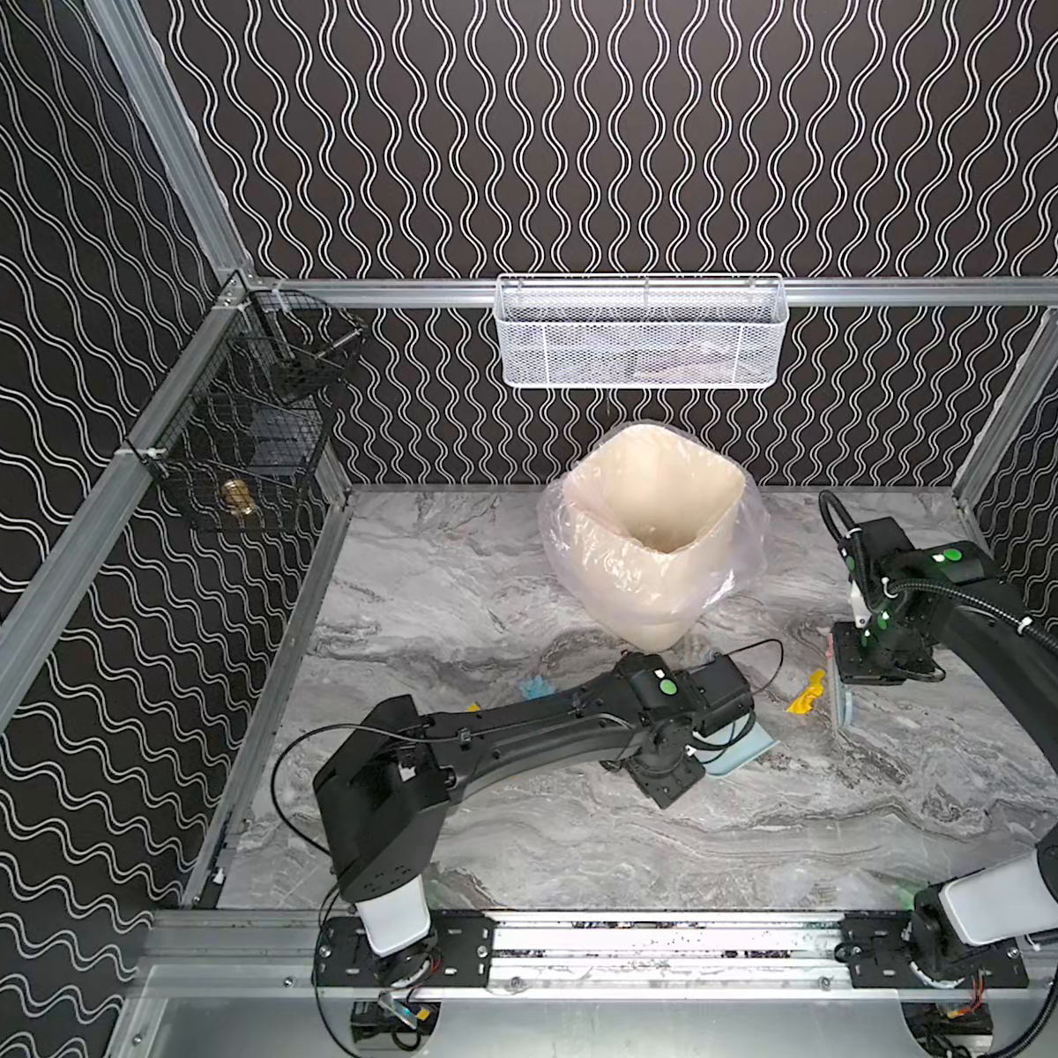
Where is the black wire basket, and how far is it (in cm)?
(242, 433), 94.1 cm
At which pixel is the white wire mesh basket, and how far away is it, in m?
(624, 332), 1.044 m
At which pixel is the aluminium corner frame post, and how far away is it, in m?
(149, 73), 0.733 m
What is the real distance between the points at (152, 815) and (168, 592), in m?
0.261
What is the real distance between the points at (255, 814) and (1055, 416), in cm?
128.8
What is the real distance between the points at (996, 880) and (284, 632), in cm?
103.5
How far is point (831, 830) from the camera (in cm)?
84.9
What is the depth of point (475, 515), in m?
1.201
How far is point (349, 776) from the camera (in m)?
0.471
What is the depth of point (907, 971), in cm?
74.3
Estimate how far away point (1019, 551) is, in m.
1.101
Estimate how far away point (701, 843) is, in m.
0.841
